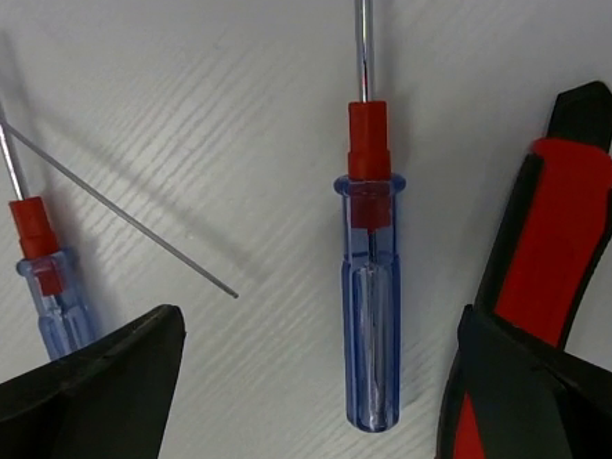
Query: Which is closer: pixel 463,347, the blue screwdriver at 368,314?
Result: Going with pixel 463,347.
Query: please estimate depth for pixel 171,242
Result: Around 20.8 cm.
Query: Tell me the distance from the viewpoint to pixel 126,46.
Result: Close to 19.2 cm.
Query: distance camera pixel 20,126
Result: Pixel 20,126 sits about 20.7 cm away.
Query: Give the depth of pixel 423,405 relative to the camera.
Result: 20.8 cm or so.
